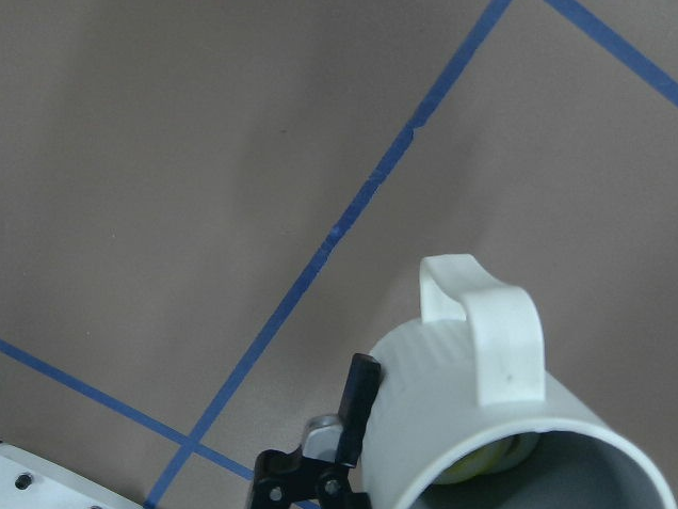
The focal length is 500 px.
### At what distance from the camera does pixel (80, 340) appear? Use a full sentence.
Pixel (80, 340) sits 358 mm from the camera.

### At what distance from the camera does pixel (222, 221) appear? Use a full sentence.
Pixel (222, 221) sits 326 mm from the camera.

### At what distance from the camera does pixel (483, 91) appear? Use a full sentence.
Pixel (483, 91) sits 296 mm from the camera.

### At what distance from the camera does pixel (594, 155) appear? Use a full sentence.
Pixel (594, 155) sits 307 mm from the camera.

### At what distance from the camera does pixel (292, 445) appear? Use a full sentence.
Pixel (292, 445) sits 386 mm from the camera.

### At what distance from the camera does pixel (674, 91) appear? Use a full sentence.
Pixel (674, 91) sits 293 mm from the camera.

